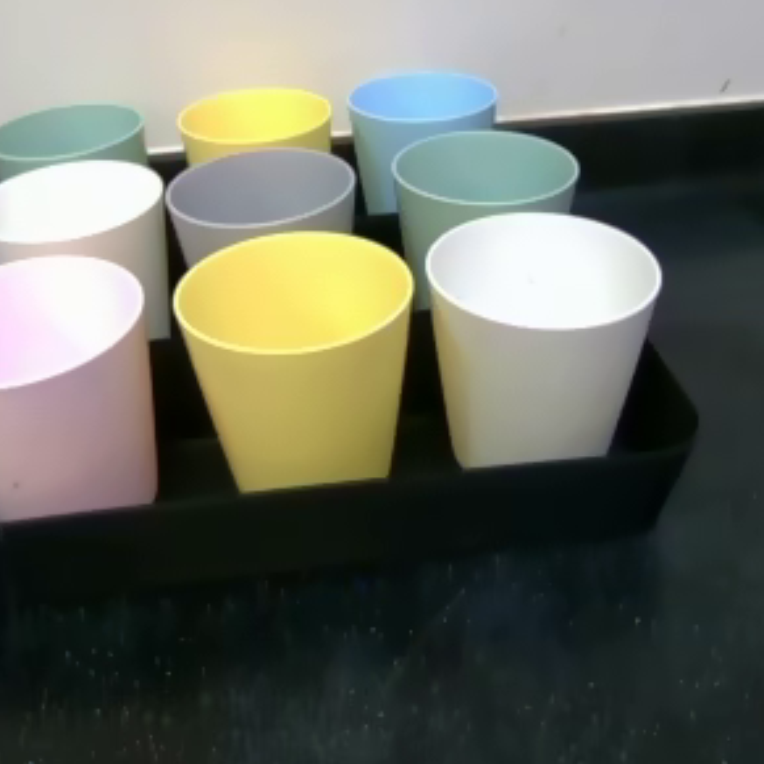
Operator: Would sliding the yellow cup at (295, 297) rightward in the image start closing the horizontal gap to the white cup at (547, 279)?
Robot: Yes.
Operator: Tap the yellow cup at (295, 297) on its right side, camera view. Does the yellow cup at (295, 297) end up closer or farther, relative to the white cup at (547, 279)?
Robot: Farther.
